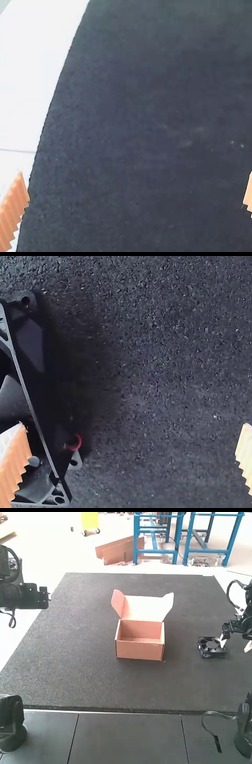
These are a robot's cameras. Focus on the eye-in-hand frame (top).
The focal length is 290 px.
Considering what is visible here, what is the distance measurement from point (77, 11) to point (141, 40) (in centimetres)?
19.7

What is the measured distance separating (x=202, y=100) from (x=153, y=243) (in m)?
0.237

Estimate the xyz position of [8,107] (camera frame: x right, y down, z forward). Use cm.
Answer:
(-21.2, -3.4, 48.0)

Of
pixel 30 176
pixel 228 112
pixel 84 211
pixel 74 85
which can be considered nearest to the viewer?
pixel 84 211

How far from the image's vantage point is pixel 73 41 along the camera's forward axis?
55.1 centimetres

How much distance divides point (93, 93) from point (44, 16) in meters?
0.306

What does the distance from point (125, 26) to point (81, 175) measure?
32.9 centimetres

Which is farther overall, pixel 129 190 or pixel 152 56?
pixel 152 56

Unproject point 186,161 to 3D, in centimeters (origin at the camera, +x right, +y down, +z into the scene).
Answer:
(8.2, 4.9, 39.1)

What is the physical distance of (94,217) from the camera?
1.160 feet

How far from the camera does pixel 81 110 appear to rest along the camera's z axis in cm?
44.8

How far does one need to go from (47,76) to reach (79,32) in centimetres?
12.5

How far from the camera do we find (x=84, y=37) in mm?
553

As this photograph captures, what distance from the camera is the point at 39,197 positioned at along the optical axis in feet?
1.216

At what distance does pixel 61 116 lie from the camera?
0.445m

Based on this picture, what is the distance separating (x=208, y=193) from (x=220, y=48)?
0.295 m

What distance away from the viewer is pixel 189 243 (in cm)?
32.7

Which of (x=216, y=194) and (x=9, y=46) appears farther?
(x=9, y=46)

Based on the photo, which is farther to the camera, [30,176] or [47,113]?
[47,113]

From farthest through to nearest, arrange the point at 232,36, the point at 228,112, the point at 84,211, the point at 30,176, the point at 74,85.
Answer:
the point at 232,36 → the point at 74,85 → the point at 228,112 → the point at 30,176 → the point at 84,211

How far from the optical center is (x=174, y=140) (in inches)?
16.18

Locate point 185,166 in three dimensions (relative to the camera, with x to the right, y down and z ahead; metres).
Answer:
(0.081, 0.055, 0.387)

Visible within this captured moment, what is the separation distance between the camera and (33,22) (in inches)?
24.47
